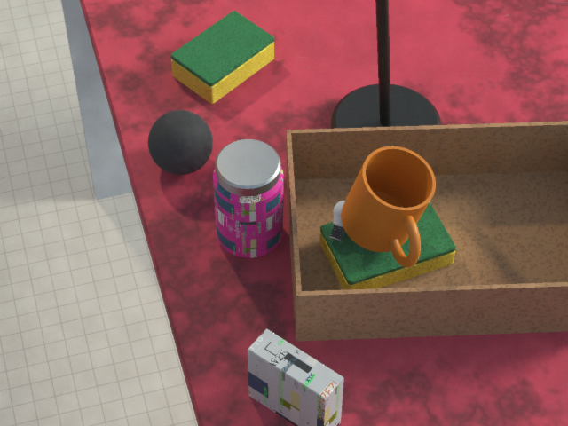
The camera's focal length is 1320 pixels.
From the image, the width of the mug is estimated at 0.07 m.
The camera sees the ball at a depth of 1.32 m.
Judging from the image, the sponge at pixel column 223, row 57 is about 0.10 m long.
